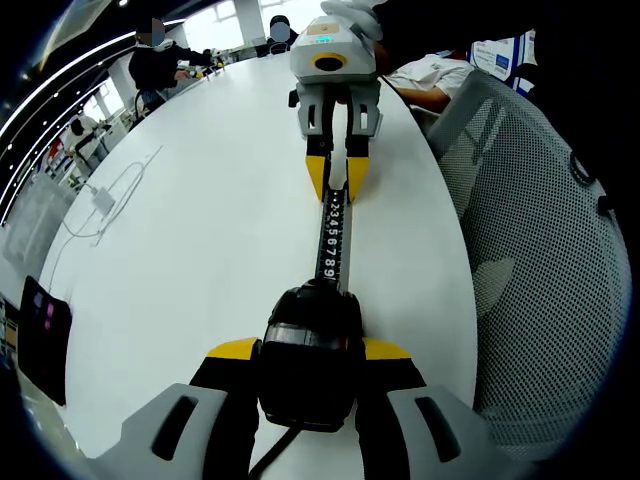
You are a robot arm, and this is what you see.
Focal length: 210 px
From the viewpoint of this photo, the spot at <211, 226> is 23.1 cm away.
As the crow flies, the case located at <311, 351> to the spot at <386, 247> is 14.2 cm.
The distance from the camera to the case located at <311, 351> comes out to 7.8 cm.
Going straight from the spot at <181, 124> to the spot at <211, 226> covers 50.6 cm.
